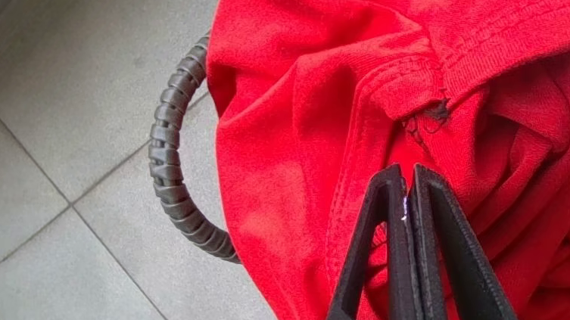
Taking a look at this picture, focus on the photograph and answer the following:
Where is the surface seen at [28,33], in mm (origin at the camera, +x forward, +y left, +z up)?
(706, 321, 158)

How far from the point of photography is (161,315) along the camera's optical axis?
80.1cm

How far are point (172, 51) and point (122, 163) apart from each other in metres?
0.18

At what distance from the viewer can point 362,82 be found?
0.15 meters

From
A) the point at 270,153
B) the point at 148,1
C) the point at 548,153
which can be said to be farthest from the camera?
the point at 148,1

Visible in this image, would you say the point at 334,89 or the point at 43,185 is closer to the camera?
the point at 334,89

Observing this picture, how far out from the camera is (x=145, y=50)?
2.180ft

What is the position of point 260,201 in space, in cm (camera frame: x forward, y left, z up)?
(19.5, 0.9, -1.6)

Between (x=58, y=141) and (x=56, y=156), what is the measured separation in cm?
2.3

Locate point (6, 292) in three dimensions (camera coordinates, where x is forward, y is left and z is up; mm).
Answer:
(885, 453, -222)

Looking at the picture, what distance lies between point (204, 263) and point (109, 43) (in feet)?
1.05

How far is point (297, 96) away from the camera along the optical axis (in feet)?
0.55

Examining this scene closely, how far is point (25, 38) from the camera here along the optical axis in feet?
2.33

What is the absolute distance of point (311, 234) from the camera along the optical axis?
0.17m

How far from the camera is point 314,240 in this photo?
0.17 meters

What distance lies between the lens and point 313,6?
17.8cm

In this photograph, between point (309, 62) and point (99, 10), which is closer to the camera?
point (309, 62)

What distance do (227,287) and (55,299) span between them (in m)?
0.31

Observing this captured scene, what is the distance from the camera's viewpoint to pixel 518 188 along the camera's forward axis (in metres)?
0.13

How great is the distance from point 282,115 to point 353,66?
0.135 feet

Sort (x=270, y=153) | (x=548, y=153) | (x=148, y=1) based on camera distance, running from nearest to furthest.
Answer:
(x=548, y=153) < (x=270, y=153) < (x=148, y=1)

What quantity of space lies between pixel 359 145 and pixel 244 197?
0.06m
